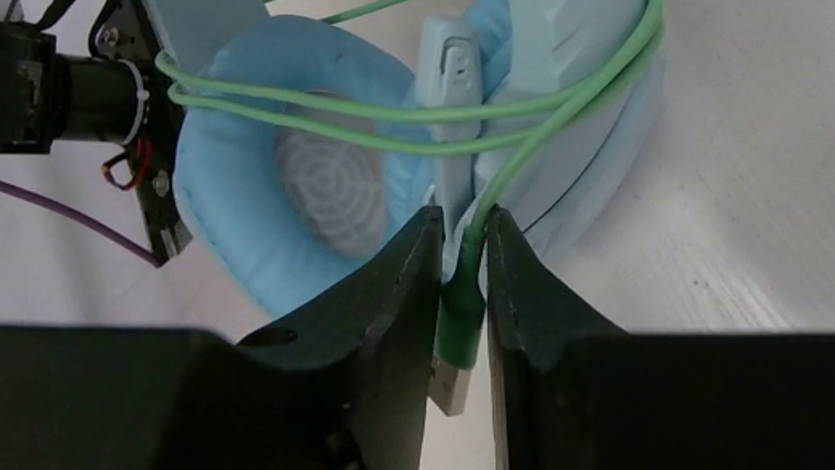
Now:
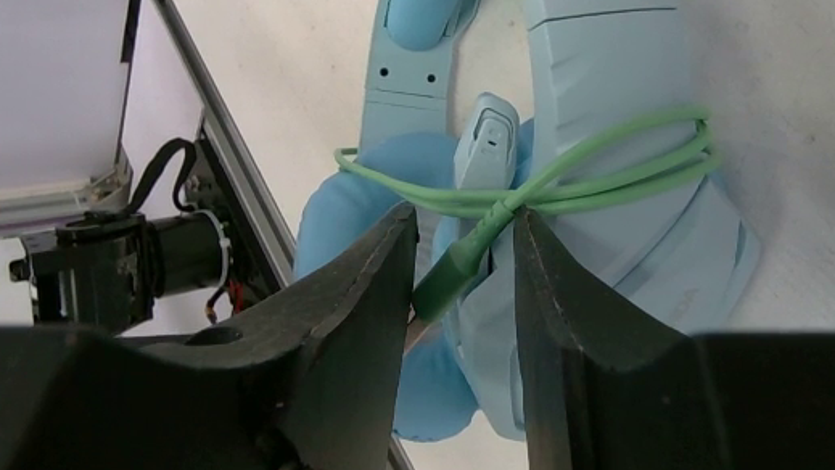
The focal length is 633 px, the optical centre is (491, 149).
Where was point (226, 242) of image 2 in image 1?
[144, 94]
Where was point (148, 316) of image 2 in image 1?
[45, 149]
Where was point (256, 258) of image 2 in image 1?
[174, 120]
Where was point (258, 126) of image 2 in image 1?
out of view
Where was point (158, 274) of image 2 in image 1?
[62, 107]
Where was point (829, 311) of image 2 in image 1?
[805, 139]
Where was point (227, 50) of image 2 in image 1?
out of view
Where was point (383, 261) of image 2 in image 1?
on the gripper
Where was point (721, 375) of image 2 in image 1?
on the gripper
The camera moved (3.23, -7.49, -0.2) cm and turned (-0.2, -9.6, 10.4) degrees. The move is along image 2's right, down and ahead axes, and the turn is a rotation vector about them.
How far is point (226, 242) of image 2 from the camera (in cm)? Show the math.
Same point in image 1: (144, 94)
Lens distortion: small
Without the rotation = (144, 94) rotated by (0.2, 9.6, -10.4) degrees = (267, 146)
Shift in y = 146 - 242 = -96 px
Pixels from centre = 146 - 149 = -3 px
Depth = (focal length × move down - pixels from centre × move ahead) / shift = (633 × (-7.49) - (-3) × (-0.2)) / (-96) = (-4741.17 - 0.6) / (-96) = -4741.77 / (-96) = 49.4 cm
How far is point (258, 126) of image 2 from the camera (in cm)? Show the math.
Same point in image 1: out of view, so can't triangulate
Estimated depth ≈ 47.6 cm
